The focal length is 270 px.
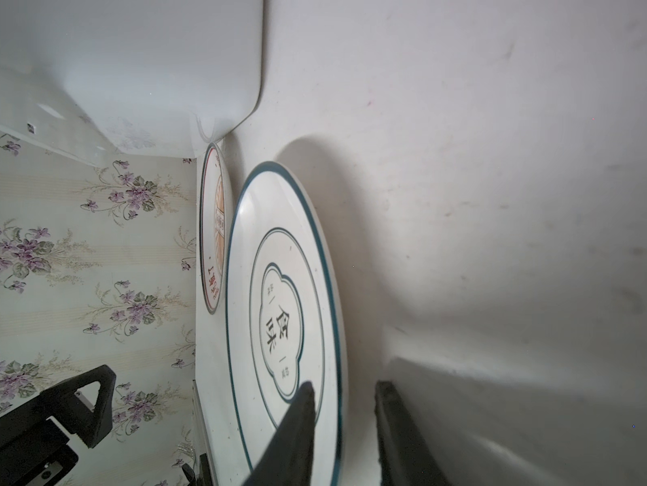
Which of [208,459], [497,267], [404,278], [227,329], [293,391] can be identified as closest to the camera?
[497,267]

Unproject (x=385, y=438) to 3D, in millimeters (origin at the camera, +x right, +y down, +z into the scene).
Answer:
(17, 51, 75)

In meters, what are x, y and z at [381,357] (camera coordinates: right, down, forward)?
(0.022, 0.039, 0.099)

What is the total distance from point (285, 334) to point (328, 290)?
3.04 inches

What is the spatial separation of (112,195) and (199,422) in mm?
473

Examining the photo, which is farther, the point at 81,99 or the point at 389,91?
the point at 81,99

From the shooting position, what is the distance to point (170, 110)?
0.694 ft

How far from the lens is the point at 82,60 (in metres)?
0.157

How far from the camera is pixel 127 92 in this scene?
18.3cm

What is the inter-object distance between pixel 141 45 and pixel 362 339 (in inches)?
7.70

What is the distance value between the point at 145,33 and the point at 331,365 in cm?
19.8

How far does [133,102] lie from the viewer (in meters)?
0.195

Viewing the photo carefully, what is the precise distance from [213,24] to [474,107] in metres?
0.188

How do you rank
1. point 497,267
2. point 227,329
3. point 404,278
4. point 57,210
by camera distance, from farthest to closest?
point 57,210
point 227,329
point 404,278
point 497,267

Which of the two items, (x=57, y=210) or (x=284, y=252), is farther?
(x=57, y=210)

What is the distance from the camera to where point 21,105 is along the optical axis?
0.166m

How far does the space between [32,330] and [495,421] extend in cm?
76.9

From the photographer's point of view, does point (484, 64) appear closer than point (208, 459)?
Yes

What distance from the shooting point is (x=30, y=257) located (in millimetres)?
542

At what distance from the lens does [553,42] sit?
51 mm

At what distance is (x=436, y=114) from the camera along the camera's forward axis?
7.5 centimetres

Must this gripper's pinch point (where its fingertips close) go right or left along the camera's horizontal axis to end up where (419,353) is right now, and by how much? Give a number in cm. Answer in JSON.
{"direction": "right", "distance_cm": 2.4}

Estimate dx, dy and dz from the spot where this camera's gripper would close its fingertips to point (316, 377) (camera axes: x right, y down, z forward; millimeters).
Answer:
(-8, 9, 33)

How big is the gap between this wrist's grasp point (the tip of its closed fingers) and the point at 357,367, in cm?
1.8

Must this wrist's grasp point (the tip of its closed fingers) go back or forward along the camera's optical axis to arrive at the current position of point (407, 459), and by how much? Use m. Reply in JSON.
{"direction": "back", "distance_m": 0.034}

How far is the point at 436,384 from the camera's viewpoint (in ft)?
0.257

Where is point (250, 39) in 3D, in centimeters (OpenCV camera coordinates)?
(-5.1, -13.4, 19.5)
